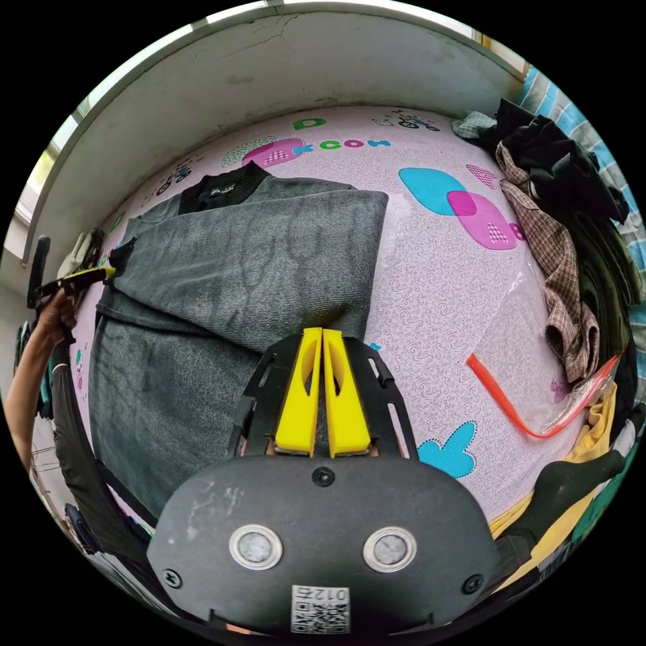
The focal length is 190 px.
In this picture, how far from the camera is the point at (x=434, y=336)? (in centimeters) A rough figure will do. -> 20 cm
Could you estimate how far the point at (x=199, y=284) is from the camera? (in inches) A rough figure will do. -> 8 in
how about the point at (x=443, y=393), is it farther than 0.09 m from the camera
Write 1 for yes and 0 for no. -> 1
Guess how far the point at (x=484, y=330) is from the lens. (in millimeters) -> 197 mm
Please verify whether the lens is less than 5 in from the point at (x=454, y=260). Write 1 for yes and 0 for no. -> 0
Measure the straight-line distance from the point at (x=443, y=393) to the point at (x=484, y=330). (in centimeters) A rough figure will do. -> 10 cm
